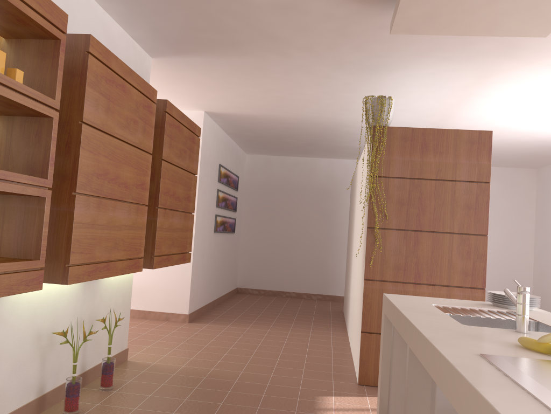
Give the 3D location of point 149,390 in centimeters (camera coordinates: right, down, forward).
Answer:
(-85, 123, 321)

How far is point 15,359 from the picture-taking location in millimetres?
2462

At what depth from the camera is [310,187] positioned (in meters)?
8.50

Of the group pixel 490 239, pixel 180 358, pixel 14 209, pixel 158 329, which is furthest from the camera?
pixel 490 239

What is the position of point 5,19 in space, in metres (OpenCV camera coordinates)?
(-1.07, -0.74, 1.88)

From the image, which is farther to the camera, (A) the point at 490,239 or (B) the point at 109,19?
(A) the point at 490,239

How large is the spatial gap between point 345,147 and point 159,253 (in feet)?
14.9

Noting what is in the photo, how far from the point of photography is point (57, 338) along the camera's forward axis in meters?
2.85

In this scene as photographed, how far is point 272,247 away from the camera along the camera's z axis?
8.51m

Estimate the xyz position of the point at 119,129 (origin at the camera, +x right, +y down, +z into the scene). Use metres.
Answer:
(-0.87, -0.43, 2.66)

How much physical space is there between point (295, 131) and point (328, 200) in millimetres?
2268

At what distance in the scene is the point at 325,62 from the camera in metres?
3.82

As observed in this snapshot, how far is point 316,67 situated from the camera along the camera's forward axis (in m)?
3.96

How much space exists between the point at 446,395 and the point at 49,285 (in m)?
2.28

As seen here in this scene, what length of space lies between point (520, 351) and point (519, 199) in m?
7.47

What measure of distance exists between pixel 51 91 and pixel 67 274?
830mm

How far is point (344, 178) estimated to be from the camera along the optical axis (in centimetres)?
844

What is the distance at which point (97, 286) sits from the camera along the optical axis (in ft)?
10.8

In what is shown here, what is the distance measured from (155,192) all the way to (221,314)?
129 inches

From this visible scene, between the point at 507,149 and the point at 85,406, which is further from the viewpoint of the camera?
the point at 507,149

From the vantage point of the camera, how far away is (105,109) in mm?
2484

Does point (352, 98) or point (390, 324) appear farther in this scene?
point (352, 98)

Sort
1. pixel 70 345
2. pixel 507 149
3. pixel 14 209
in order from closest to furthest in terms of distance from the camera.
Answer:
pixel 14 209, pixel 70 345, pixel 507 149
